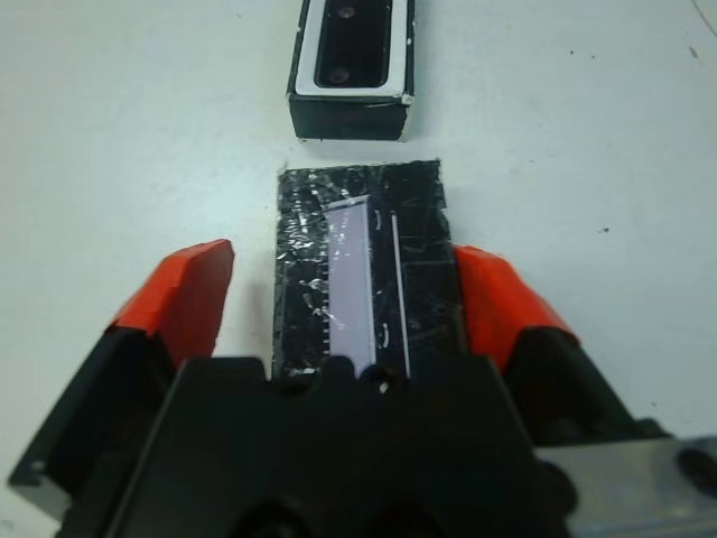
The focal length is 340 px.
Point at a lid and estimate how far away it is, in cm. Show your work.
Pixel: (365, 269)
Endpoints: (276, 267), (454, 267)
Apparent size = 454 - 276 = 178 px
Actual size ≈ 5.7 cm
Depth = focal length × actual size / apparent size = 340 × 5.7 / 178 = 10.9 cm
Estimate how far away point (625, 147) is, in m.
0.14
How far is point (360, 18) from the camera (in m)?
0.15
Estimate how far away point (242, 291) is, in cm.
14.4
